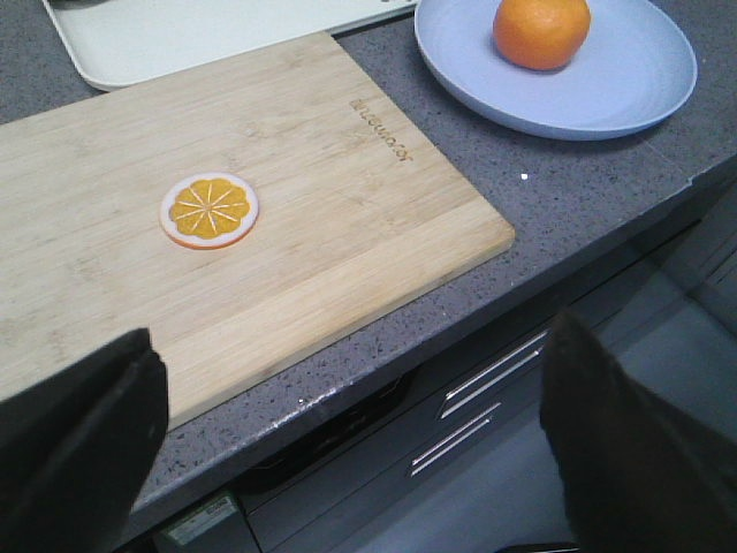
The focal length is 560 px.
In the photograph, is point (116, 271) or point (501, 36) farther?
point (501, 36)

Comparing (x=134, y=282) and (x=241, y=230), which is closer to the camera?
(x=134, y=282)

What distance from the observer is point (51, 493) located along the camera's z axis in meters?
0.071

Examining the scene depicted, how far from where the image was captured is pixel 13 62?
423mm

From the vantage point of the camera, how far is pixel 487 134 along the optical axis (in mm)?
424

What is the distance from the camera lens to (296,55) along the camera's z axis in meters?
0.434

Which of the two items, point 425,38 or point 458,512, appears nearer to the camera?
point 425,38

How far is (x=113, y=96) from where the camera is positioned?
1.282ft

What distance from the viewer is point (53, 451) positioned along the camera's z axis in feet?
0.239

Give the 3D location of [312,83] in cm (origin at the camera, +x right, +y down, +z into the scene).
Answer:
(-4.2, -12.3, 41.6)

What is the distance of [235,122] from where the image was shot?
1.270 feet

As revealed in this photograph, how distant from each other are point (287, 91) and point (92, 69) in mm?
148

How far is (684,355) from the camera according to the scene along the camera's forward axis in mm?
1228

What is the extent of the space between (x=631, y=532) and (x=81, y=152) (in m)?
0.369

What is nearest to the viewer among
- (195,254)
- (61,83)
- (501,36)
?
(195,254)

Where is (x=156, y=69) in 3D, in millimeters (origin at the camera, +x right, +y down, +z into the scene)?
(-161, -137, 429)

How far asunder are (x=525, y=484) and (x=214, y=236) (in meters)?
0.952

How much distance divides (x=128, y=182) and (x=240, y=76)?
12.1cm

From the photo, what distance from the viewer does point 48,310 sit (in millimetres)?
296

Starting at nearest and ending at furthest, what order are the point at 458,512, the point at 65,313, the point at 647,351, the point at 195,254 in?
the point at 65,313 < the point at 195,254 < the point at 458,512 < the point at 647,351

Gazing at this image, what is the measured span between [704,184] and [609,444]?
0.425 metres

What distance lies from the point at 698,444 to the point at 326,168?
31.4cm

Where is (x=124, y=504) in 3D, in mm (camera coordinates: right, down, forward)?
(-39, 40, 90)
